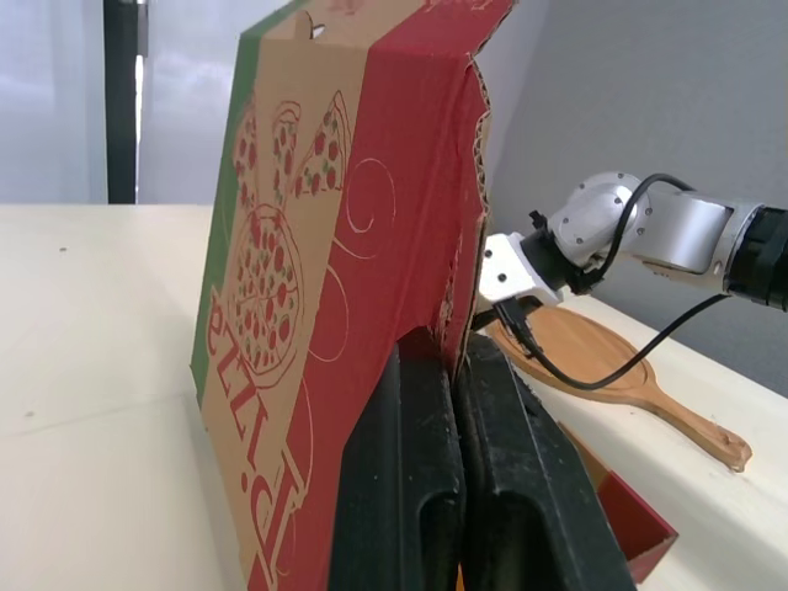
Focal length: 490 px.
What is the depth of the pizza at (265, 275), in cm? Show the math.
Physical size ~ 7.0 cm
Endpoints: (265, 206), (265, 381)
Size in the image = 381 - 206 = 175 px
Distance = focal length * physical size / size in the image = 490 * 7.0 / 175 = 19.6 cm
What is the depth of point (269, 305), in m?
0.191
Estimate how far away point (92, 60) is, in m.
0.641
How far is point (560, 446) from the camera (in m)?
0.065
